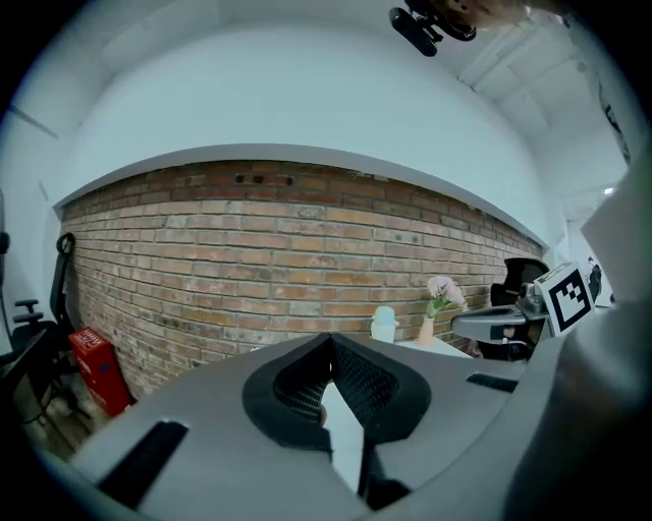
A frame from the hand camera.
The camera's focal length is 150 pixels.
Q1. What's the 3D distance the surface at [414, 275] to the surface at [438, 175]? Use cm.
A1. Just about 40.5 cm.

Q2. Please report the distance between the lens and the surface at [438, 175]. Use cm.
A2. That's 45.7 cm.

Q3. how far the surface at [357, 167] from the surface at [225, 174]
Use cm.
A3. It's about 49.8 cm.

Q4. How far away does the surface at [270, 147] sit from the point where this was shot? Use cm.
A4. Maybe 39.5 cm.

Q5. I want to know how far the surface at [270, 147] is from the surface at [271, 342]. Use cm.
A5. I get 65.8 cm.

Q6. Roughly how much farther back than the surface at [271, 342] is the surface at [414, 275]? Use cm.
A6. Approximately 8.8 cm.

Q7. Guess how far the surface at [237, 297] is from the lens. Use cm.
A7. Around 49.0 cm.

